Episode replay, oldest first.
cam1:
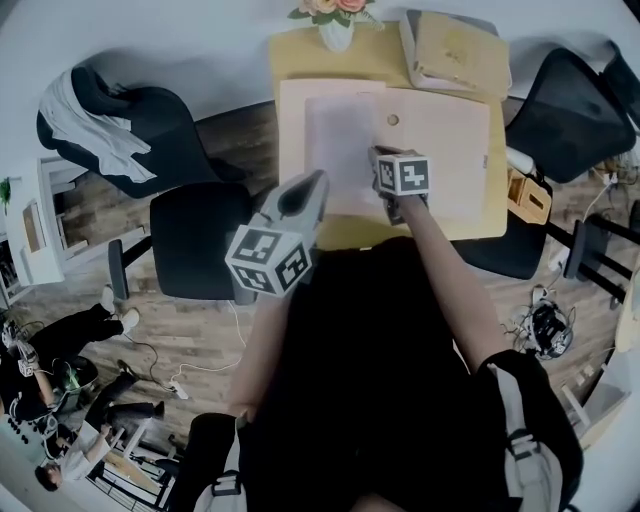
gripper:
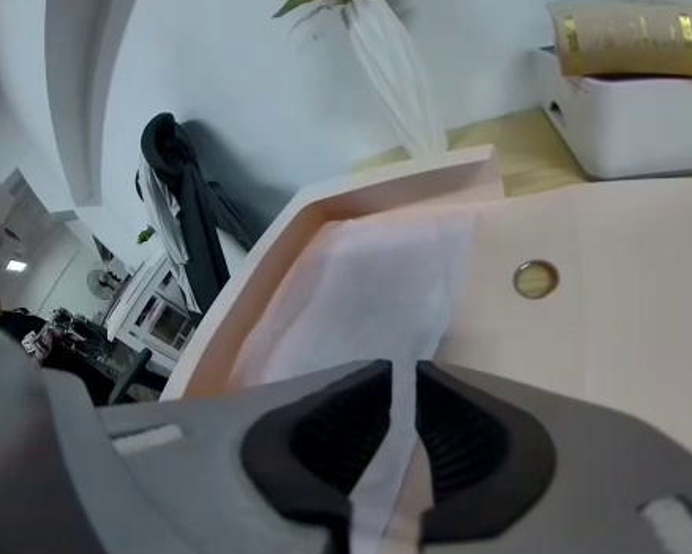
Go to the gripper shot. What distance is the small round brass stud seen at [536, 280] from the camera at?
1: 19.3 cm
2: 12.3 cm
2
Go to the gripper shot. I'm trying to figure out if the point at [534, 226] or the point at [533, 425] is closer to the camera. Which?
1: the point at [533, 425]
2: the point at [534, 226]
1
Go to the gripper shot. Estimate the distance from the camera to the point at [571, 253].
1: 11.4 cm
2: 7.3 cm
1
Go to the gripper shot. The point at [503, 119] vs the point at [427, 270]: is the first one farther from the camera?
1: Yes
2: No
1
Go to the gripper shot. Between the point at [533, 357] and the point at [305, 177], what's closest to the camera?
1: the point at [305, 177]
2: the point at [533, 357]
2
